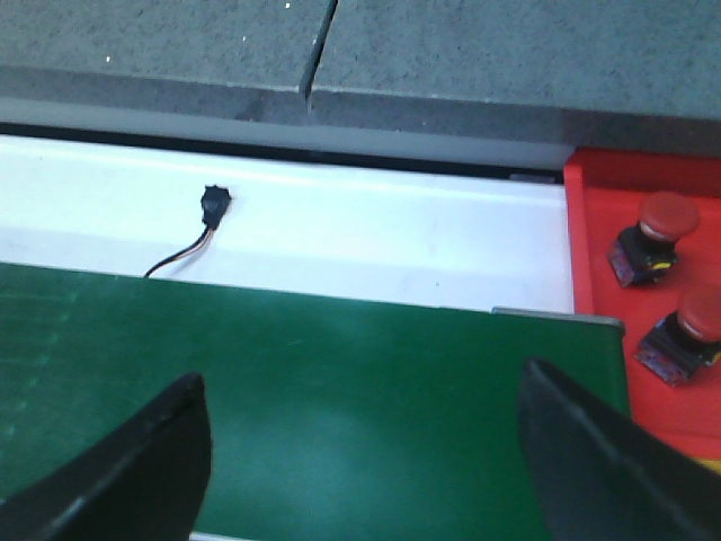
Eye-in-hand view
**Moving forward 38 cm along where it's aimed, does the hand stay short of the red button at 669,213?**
no

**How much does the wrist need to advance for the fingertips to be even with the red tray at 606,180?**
37 cm ahead.

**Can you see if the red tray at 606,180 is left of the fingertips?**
no

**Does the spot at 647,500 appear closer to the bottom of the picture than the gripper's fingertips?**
Yes.

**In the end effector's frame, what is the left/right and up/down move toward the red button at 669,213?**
The gripper should go 20 cm right and 3 cm down.

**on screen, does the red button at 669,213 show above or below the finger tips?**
The red button at 669,213 appears above the finger tips in the 2D image.

